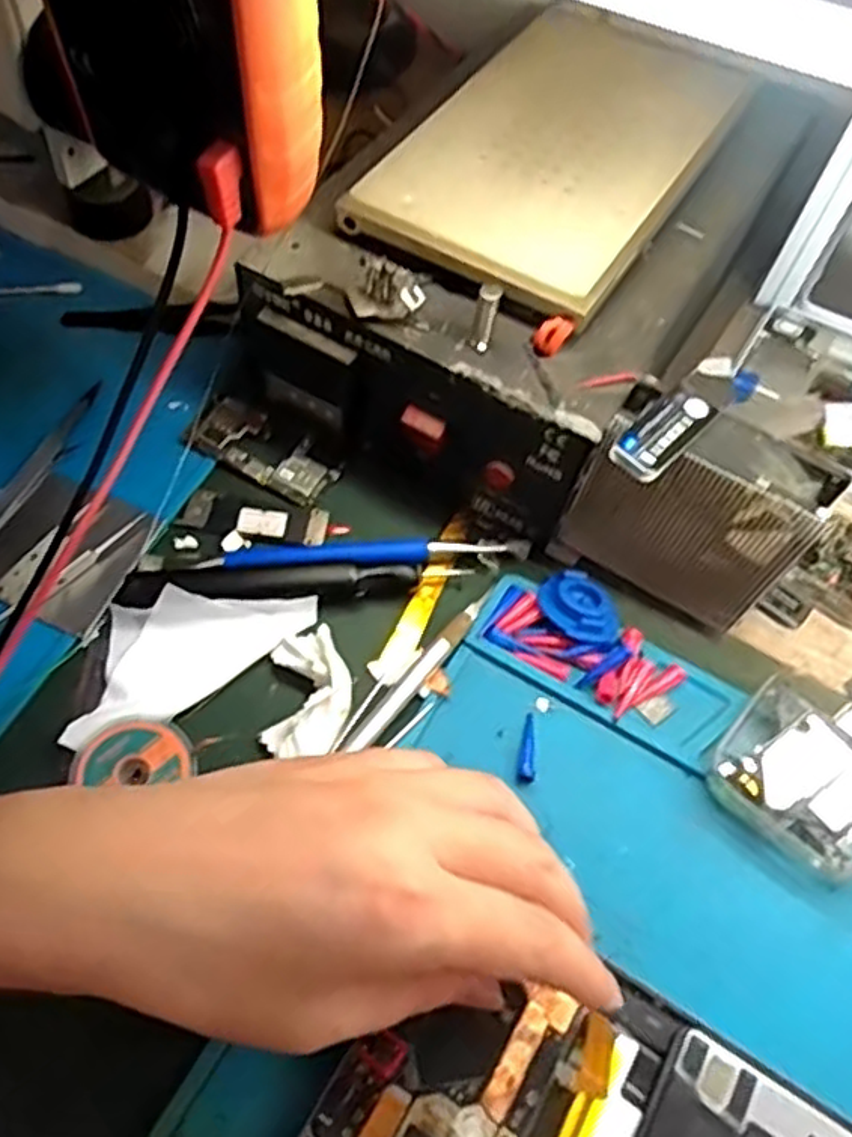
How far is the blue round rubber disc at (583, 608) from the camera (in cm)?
35.3
